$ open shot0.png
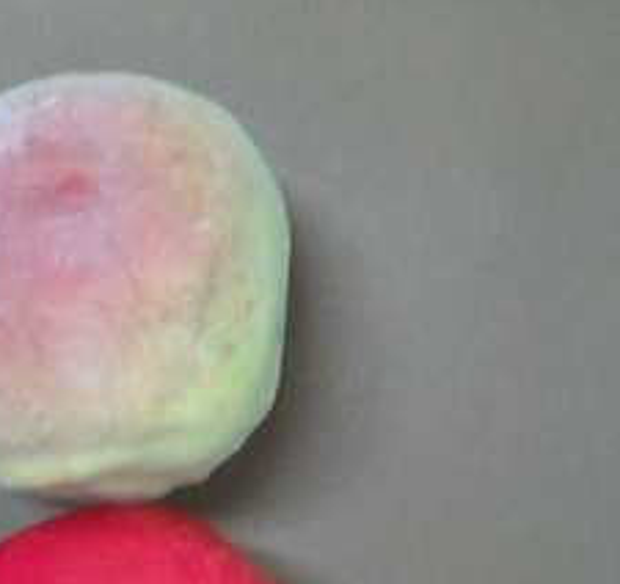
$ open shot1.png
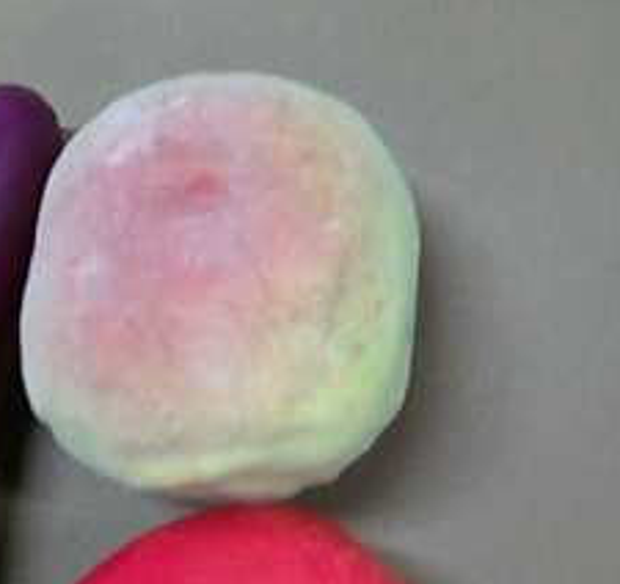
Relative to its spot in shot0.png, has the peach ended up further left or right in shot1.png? Right
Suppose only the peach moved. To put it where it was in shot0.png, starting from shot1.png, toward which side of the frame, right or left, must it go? Left
